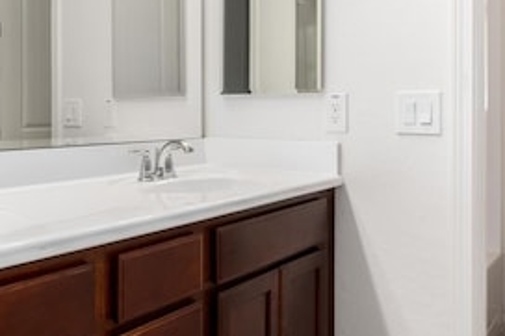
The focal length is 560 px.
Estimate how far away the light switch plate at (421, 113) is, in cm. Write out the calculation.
Endpoints: (395, 113), (442, 113)
Physical span ≈ 13.0 cm
Span in pixels = 442 - 395 = 47 px
Distance from the camera = focal length · physical span / span in pixels = 560 · 13.0 / 47 = 154.9 cm
